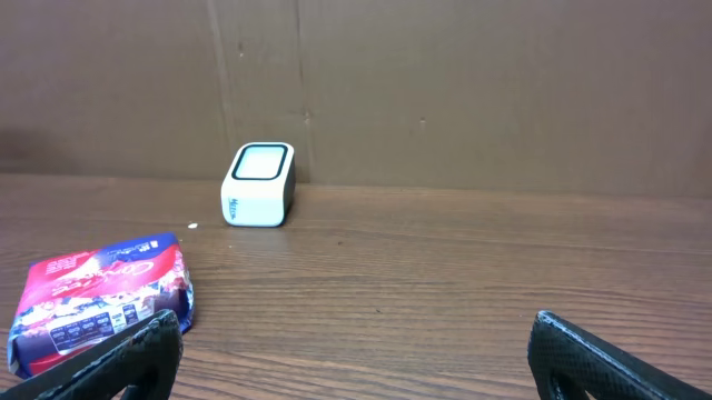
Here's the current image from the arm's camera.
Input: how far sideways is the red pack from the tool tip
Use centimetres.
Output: Left: 22.2 centimetres
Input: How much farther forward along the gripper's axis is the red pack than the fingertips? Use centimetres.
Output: About 17.2 centimetres
